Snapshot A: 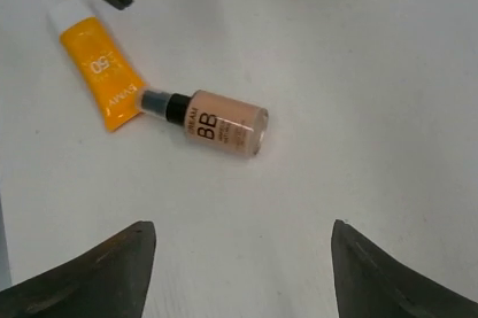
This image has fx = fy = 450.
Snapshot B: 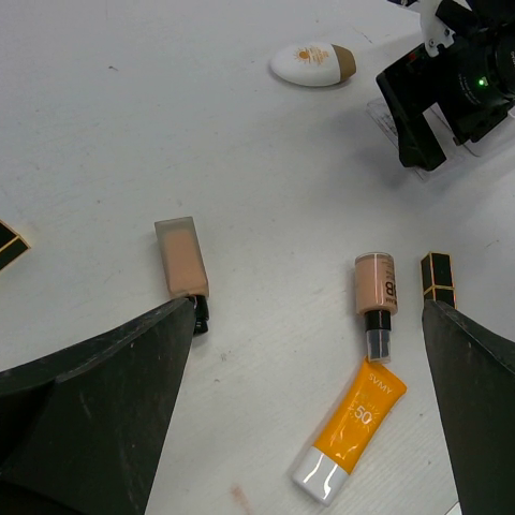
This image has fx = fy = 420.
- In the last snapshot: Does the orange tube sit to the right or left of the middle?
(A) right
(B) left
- A
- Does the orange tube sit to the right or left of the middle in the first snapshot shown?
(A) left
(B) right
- A
